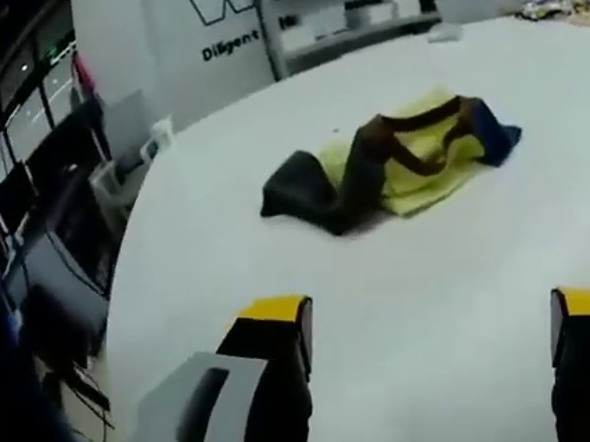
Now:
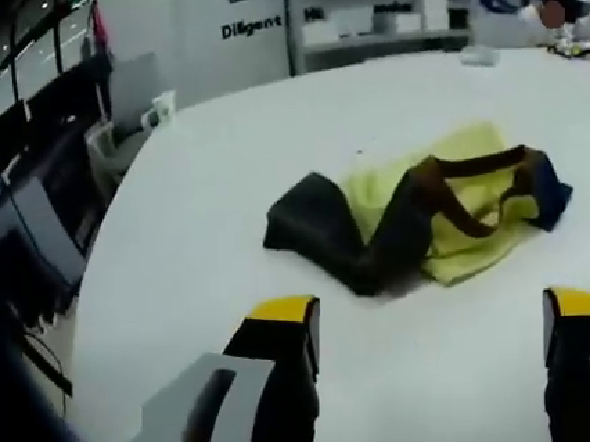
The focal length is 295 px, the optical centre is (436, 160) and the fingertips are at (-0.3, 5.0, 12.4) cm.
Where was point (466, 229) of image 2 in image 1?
[417, 170]
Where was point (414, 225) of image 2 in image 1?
[369, 171]
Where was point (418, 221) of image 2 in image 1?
[372, 168]
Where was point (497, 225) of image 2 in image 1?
[444, 163]
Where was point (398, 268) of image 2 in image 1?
[363, 208]
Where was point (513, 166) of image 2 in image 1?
[455, 115]
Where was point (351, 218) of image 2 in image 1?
[325, 177]
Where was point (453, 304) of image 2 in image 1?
[412, 231]
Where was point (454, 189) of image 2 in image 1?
[404, 140]
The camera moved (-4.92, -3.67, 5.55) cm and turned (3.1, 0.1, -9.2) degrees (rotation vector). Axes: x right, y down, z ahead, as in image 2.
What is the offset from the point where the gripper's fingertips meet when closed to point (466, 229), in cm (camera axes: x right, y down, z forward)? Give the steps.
In image 1: (417, 170)
Lens distortion: small
Corrected for the turn = (417, 170) rotated by (-3.1, -0.1, 9.2) degrees = (414, 183)
Shift in x = 414 - 466 = -52 px
Pixels from centre = 414 - 436 = -22 px
Depth = (focal length * move right - pixels from centre * move ahead) / shift = (295 * (-4.92) - (-22) * 5.55) / (-52) = (-1451.4 - (-122.1)) / (-52) = -1329.3 / (-52) = 25.6 cm
Right of the camera = (x - centre x) * depth / focal length = (466 - 436) * 25.6 / 295 = 2.6 cm
Down from the camera = (y - centre y) * depth / focal length = (229 - 160) * 25.6 / 295 = 6.0 cm
From the fingertips = (right, down, depth) - fingertips = (2.6, 6.0, 25.6) - (-0.3, 5.0, 12.4) = (2.9, 1.0, 13.2) cm
Between the fingers? no
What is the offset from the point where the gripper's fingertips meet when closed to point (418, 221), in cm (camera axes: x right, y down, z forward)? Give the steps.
In image 1: (372, 168)
Lens distortion: small
Corrected for the turn = (372, 168) rotated by (-3.1, -0.1, 9.2) degrees = (370, 174)
Shift in x = 370 - 418 = -48 px
Pixels from centre = 370 - 436 = -66 px
Depth = (focal length * move right - pixels from centre * move ahead) / shift = (295 * (-4.92) - (-66) * 5.55) / (-48) = (-1451.4 - (-366.3)) / (-48) = -1085.1 / (-48) = 22.6 cm
Right of the camera ~ -1.4 cm
Down from the camera ~ 4.8 cm
From the fingertips = (right, down, depth) - fingertips = (-1.4, 4.8, 22.6) - (-0.3, 5.0, 12.4) = (-1.1, -0.2, 10.2) cm
Between the fingers? no
